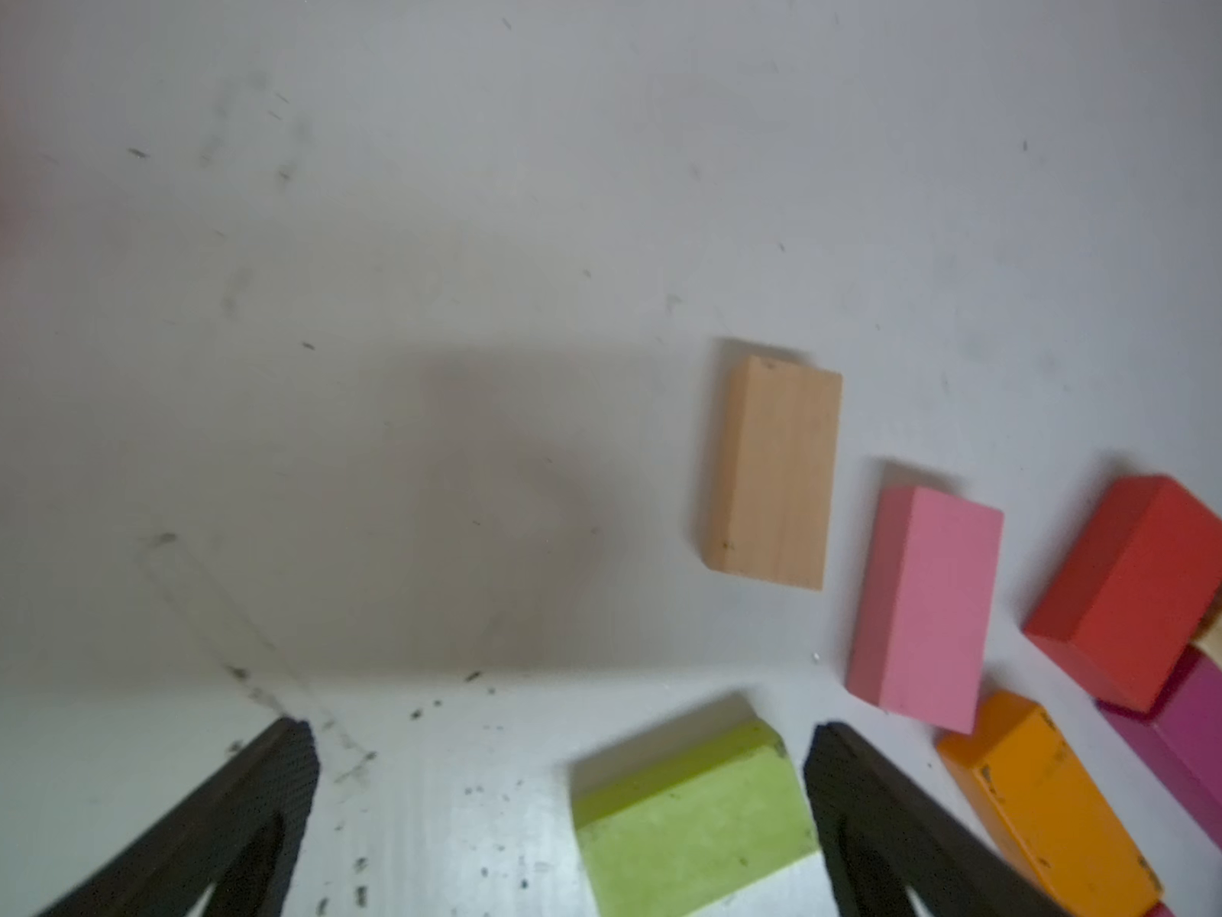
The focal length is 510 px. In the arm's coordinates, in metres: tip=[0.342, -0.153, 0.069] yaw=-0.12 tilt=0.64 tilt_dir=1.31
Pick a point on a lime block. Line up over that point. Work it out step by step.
Lime block: pixel (694, 827)
Where the gripper would land: (546, 678)
Gap right in the image ≈ 0.038 m
Gap up in the image ≈ -0.034 m
Image right, in the arm's axes = (cos(yaw), sin(yaw)) = (cos(-0.12), sin(-0.12)) = (0.993, -0.120)
Image up, in the arm's axes = (-sin(yaw), cos(yaw)) = (0.120, 0.993)
Move = gap right × image right + gap up × image up = 0.038 × (0.993, -0.120) + (-0.034) × (0.120, 0.993) = (0.034, -0.038) m
Target = tip + move = (0.342, -0.153) + (0.034, -0.038) = (0.376, -0.191) m
Length of the move = √(0.034² + (-0.038)²) = 0.051 m
Lined up before moving (within 0.02 m)? 0.051 ≥ 0.02, so no
